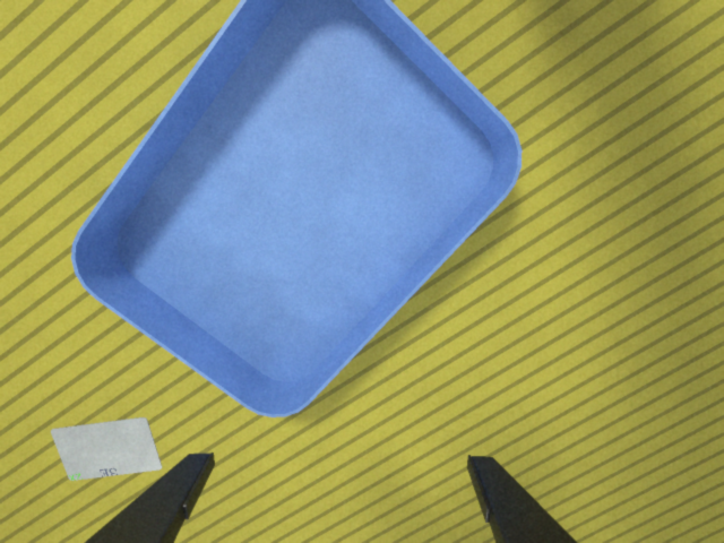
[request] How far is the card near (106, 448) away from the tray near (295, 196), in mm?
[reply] Close to 281 mm.
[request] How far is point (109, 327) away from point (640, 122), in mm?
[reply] Close to 436 mm.
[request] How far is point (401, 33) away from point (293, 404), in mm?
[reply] Close to 262 mm.
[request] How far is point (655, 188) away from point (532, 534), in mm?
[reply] Close to 293 mm.
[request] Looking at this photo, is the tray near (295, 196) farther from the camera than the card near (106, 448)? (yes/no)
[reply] No.
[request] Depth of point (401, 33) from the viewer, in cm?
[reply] 24.0 cm from the camera.
